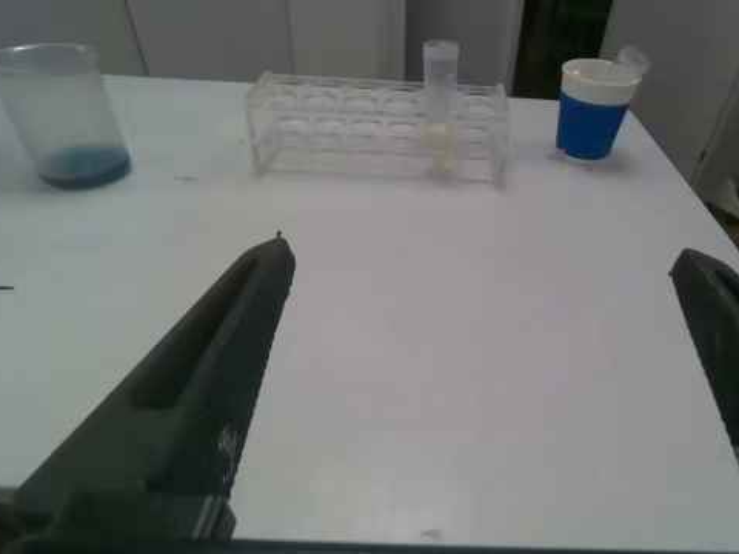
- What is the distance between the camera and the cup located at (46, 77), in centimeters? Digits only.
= 37.9
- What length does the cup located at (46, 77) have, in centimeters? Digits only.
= 11.9
